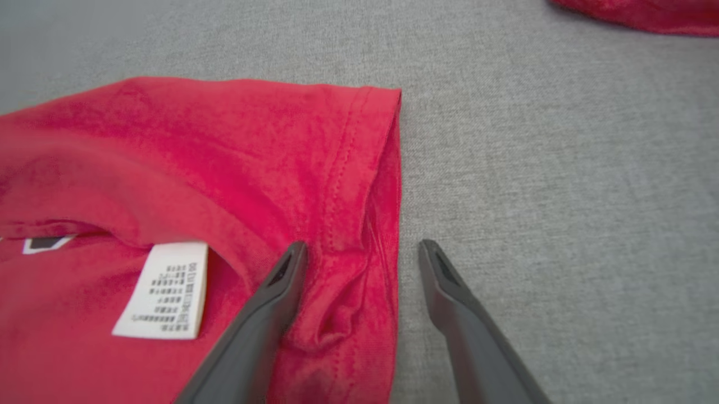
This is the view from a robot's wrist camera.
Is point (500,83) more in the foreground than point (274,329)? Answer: Nope
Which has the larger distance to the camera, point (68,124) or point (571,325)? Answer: point (68,124)
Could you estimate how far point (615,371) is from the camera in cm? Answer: 7.9
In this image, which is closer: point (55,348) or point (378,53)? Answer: point (55,348)
